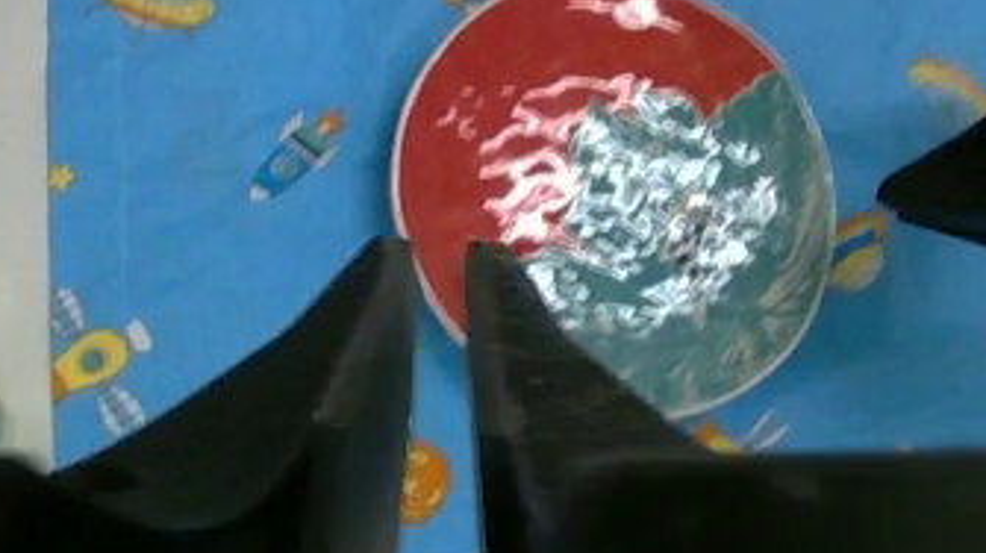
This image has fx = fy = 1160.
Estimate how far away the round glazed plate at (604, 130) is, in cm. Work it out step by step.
Real size ≈ 21.5 cm
Opposite edges: (408, 105), (832, 257)
Size in pixels = sqrt((832 - 408)^2 + (257 - 105)^2) = 450 px
Depth = focal length * real size / size in pixels = 1160 * 21.5 / 450 = 55.4 cm
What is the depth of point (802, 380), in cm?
54.6
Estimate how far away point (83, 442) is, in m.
0.47
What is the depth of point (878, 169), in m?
0.59
